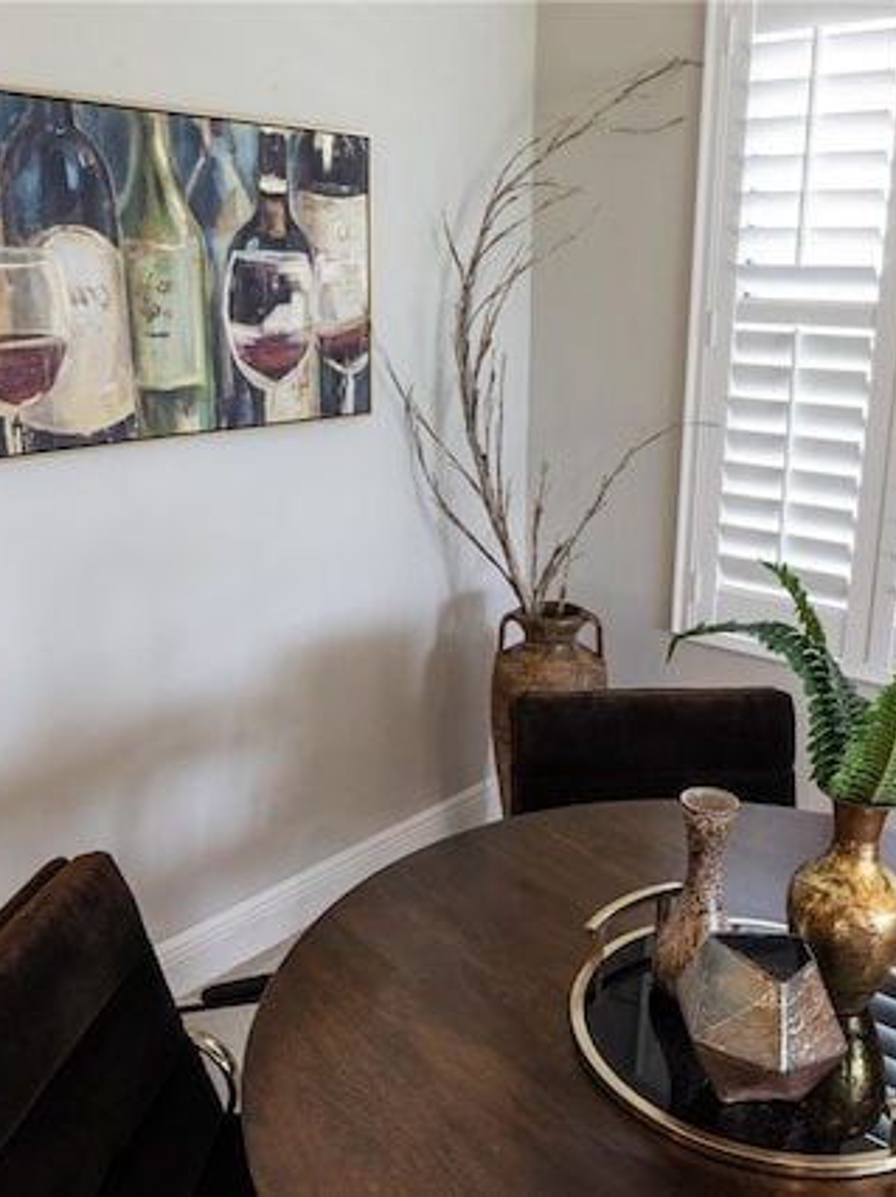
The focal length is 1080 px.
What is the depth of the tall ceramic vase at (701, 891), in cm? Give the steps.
Edges: (705, 786), (674, 994)
Real size ~ 22.2 cm
Apparent size = sqrt((705 - 674)**2 + (994 - 786)**2) = 210 px
Depth = focal length * real size / apparent size = 1080 * 22.2 / 210 = 114.2 cm
